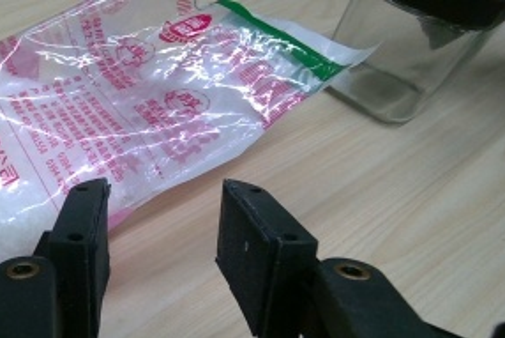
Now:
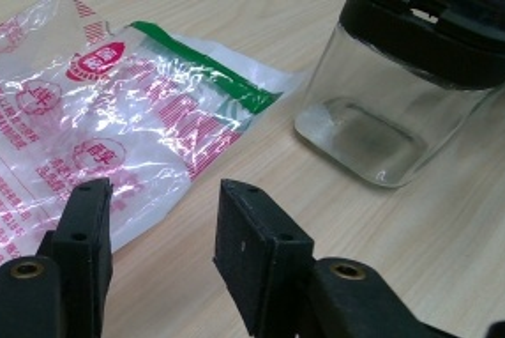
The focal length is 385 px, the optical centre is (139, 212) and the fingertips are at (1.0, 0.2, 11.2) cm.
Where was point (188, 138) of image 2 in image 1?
[263, 96]
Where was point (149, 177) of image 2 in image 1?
[228, 123]
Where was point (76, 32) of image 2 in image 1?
[169, 3]
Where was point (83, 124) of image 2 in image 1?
[173, 77]
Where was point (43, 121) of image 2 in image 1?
[138, 71]
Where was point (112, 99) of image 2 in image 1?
[198, 60]
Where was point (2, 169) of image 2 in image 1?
[105, 103]
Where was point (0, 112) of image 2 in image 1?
[103, 60]
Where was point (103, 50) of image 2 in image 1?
[192, 20]
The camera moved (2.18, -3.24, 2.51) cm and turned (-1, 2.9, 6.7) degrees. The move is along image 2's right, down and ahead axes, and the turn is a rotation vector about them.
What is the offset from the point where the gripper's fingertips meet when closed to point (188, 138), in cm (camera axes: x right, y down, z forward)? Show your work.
In image 1: (263, 96)
Lens distortion: small
Without the rotation = (263, 96) rotated by (1, -2.9, -6.7) degrees = (228, 78)
Disparity in y = 78 - 138 = -60 px
Pixels from centre = 78 - 212 = -134 px
Depth = (focal length * move down - pixels from centre * move ahead) / disparity = (385 * (-3.24) - (-134) * 2.51) / (-60) = (-1247.4 - (-336.34)) / (-60) = -911.06 / (-60) = 15.2 cm
Right of the camera = (x - centre x) * depth / focal length = (188 - 139) * 15.2 / 385 = 1.9 cm
Down from the camera = (y - centre y) * depth / focal length = (138 - 212) * 15.2 / 385 = -2.9 cm
From the fingertips = (right, down, depth) - fingertips = (1.9, -2.9, 15.2) - (1.0, 0.2, 11.2) = (0.9, -3.1, 4.0) cm
If I closed now, would that point be between the fingertips? no
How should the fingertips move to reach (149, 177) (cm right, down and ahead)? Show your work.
In image 1: (228, 123)
Lens distortion: small
Without the rotation = (228, 123) rotated by (1, -2.9, -6.7) degrees = (197, 108)
Disparity in y = 108 - 177 = -69 px
Pixels from centre = 108 - 212 = -104 px
Depth = (focal length * move down - pixels from centre * move ahead) / disparity = (385 * (-3.24) - (-104) * 2.51) / (-69) = (-1247.4 - (-261.04)) / (-69) = -986.36 / (-69) = 14.3 cm
Right of the camera = (x - centre x) * depth / focal length = (149 - 139) * 14.3 / 385 = 0.4 cm
Down from the camera = (y - centre y) * depth / focal length = (177 - 212) * 14.3 / 385 = -1.3 cm
From the fingertips = (right, down, depth) - fingertips = (0.4, -1.3, 14.3) - (1.0, 0.2, 11.2) = (-0.6, -1.5, 3.1) cm
If I closed now, would that point be between the fingertips? no
